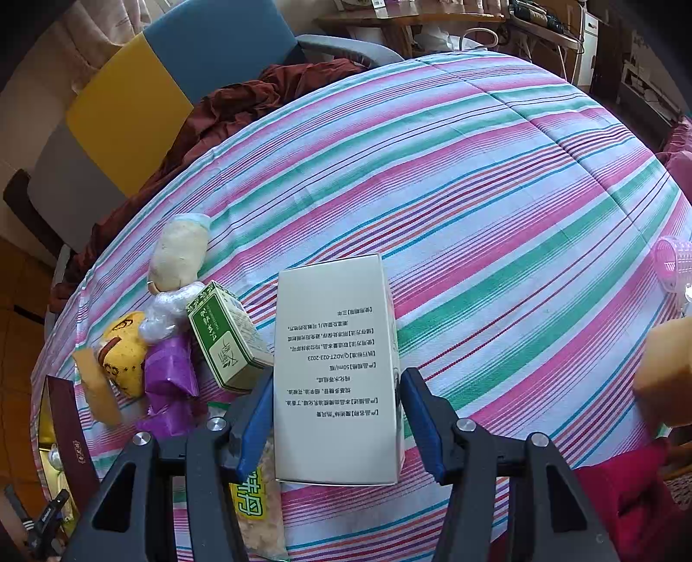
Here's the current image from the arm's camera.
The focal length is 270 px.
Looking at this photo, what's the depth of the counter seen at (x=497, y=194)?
About 16.4 centimetres
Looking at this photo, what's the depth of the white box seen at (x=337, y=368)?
About 10.2 centimetres
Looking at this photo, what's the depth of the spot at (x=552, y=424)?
About 10.3 centimetres
